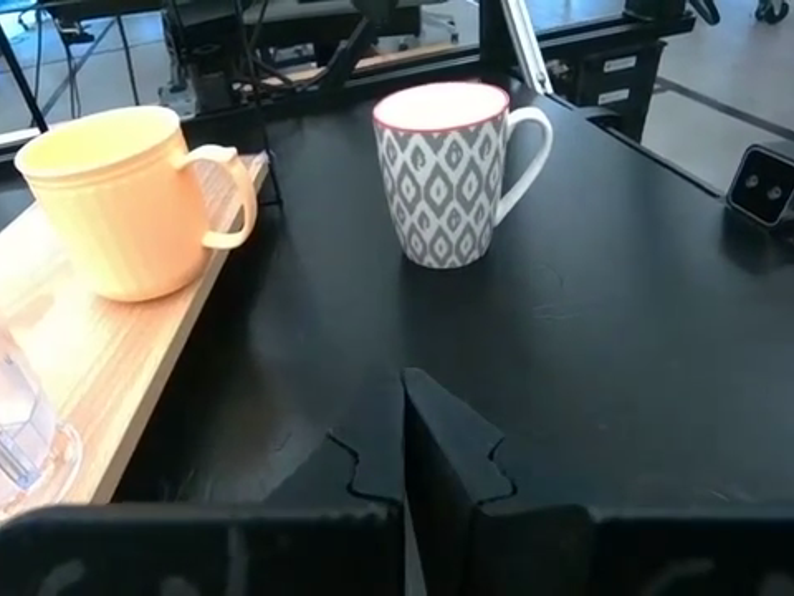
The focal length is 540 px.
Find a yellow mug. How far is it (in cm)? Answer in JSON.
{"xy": [106, 171], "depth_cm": 25.6}
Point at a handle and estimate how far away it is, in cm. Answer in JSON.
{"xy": [525, 115], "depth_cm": 32.9}
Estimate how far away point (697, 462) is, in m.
0.237
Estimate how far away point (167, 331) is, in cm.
29.4
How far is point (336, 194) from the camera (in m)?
0.486
